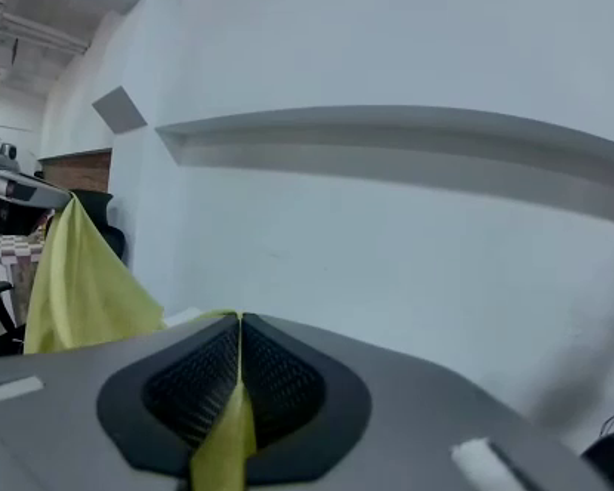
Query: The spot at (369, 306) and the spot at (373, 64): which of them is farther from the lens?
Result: the spot at (369, 306)
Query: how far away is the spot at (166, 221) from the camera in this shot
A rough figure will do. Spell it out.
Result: ninety-two centimetres
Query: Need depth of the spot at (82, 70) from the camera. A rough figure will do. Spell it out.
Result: one hundred twenty-four centimetres
